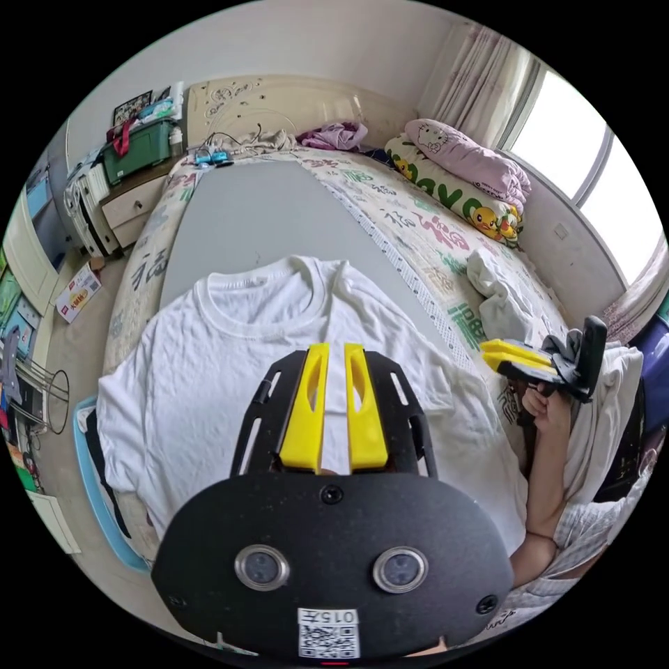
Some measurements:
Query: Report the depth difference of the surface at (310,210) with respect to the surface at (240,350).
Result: The surface at (310,210) is farther by 0.211 metres.
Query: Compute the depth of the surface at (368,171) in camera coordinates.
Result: Depth: 0.819 metres.
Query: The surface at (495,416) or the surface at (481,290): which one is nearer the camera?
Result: The surface at (495,416) sits closer.
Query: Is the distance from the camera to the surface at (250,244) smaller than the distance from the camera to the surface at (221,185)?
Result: yes
